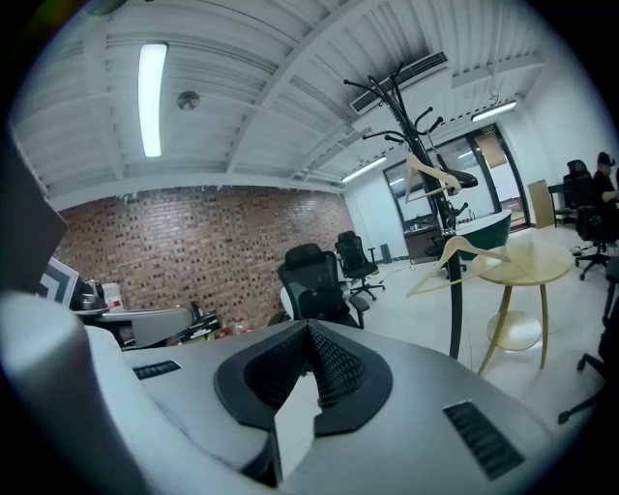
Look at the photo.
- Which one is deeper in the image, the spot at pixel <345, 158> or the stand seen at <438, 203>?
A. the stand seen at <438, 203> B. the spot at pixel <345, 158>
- B
